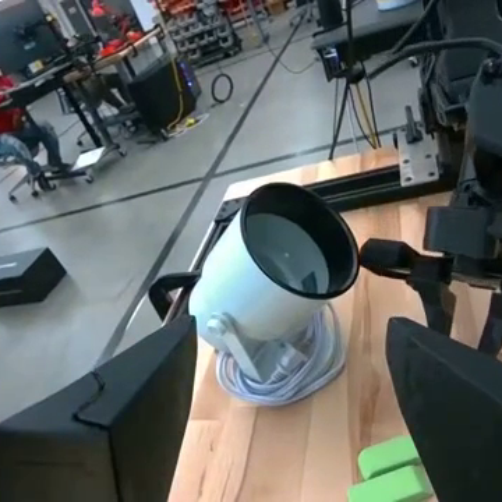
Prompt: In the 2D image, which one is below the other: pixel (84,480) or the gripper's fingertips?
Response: Pixel (84,480).

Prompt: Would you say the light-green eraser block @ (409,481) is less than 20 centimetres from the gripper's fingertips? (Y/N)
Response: N.

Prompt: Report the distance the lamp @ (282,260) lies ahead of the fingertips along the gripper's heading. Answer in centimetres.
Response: 33.1 centimetres.

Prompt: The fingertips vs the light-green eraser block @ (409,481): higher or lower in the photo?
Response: Higher.

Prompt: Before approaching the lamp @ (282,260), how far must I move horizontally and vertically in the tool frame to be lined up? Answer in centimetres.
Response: Right by 2.0 centimetres, down by 10.5 centimetres.

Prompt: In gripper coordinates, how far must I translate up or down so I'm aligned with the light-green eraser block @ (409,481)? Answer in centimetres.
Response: Down by 21.2 centimetres.

